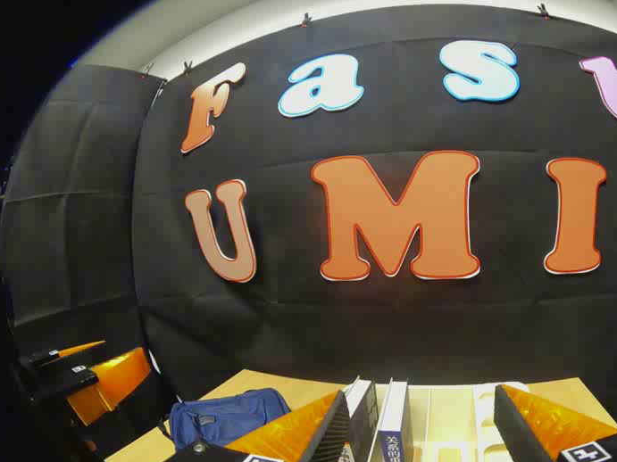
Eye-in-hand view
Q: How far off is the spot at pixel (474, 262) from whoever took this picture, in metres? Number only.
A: 0.548
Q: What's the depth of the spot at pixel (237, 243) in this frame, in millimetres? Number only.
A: 772
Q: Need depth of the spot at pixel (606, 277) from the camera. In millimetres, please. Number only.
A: 403
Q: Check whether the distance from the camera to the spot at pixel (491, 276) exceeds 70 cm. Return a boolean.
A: false
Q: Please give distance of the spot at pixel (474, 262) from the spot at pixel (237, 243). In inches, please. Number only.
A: 23.8
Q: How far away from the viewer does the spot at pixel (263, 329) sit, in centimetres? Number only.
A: 79.1
